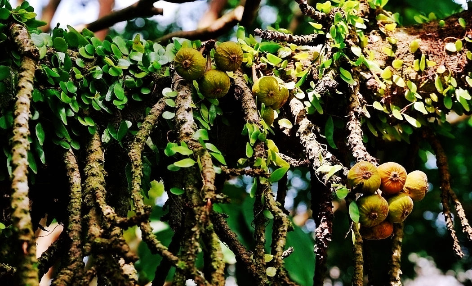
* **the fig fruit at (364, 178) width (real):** 4.2 centimeters.
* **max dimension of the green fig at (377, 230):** 4.5 centimeters.
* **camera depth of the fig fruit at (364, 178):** 67.6 centimeters.
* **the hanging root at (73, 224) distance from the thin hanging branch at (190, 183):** 14.4 centimeters.
